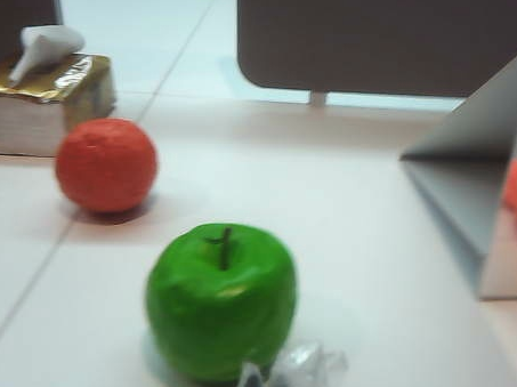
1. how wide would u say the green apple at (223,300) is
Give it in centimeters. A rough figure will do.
Measured across, the green apple at (223,300) comes to 8 centimeters.
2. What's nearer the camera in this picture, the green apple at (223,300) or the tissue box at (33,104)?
Of the green apple at (223,300) and the tissue box at (33,104), the one in front from the camera's view is the green apple.
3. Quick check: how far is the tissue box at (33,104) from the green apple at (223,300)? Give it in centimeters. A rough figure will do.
Going straight from the tissue box at (33,104) to the green apple at (223,300) covers 32 centimeters.
